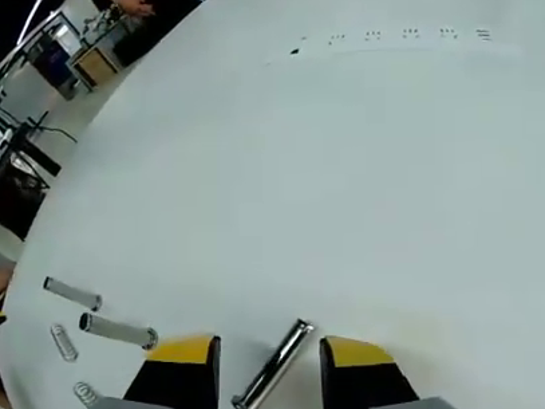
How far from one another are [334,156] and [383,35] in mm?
209

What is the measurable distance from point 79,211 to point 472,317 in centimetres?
42.6

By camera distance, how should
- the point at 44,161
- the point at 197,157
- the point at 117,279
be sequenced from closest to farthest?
the point at 117,279 < the point at 197,157 < the point at 44,161

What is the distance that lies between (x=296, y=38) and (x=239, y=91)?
0.134 metres

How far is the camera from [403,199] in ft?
0.515

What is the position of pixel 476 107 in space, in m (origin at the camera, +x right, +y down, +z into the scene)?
(0.159, -0.078, 0.171)

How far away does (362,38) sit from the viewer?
29.0 cm

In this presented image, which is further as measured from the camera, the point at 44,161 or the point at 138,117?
the point at 44,161

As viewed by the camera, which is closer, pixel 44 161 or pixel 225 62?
pixel 225 62

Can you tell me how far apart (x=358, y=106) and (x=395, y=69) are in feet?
0.226

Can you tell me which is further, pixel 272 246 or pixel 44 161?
pixel 44 161

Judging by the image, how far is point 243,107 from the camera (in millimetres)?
286

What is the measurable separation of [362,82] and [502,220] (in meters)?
0.172

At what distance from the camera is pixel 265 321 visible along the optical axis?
0.148 metres

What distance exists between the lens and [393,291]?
13.0cm

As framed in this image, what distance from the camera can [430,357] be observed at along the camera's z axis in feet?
0.339

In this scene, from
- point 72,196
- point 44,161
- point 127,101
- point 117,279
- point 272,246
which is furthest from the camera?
point 44,161

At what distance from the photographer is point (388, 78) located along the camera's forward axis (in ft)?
0.743

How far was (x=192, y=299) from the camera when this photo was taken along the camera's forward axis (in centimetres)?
17.5

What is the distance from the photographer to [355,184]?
6.95 inches

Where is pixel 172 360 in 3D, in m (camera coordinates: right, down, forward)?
(-0.032, 0.050, 0.078)

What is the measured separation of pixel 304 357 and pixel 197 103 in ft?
1.046

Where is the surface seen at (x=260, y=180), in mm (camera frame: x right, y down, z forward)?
(-9, -18, 212)
